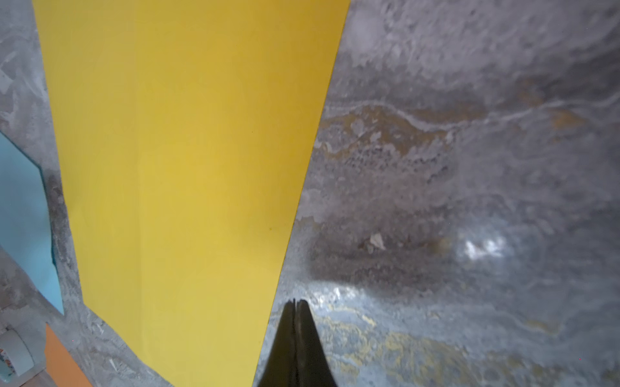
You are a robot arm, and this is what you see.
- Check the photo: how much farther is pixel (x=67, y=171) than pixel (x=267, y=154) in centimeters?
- 8.2 cm, approximately.
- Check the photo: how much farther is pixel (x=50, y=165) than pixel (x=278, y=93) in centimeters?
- 10.2 cm, approximately.
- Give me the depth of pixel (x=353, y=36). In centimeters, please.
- 7.5 cm.
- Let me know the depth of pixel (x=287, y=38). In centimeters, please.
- 8.4 cm or so.
